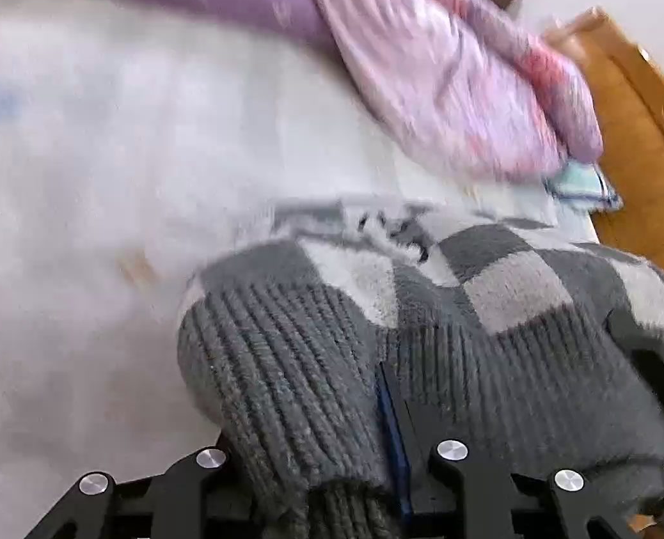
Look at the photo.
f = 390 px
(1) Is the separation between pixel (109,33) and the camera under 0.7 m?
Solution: Yes
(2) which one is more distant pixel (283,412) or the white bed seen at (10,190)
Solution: white bed seen at (10,190)
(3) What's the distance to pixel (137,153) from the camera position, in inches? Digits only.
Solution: 13.9
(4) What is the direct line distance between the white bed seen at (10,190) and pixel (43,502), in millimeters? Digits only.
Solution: 265
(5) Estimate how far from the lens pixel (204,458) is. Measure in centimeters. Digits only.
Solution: 7.8
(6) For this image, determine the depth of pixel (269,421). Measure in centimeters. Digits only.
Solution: 8.1
